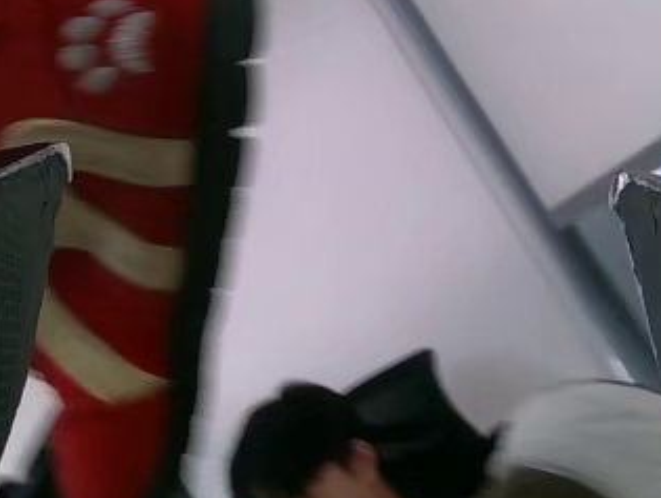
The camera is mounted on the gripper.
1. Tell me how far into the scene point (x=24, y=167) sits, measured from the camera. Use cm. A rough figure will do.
9
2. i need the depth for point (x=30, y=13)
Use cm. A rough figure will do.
15
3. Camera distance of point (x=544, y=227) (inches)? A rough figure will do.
41
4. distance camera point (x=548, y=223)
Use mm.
1044
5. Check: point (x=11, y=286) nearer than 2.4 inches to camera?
No.
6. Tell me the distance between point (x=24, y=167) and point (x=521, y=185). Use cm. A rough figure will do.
101
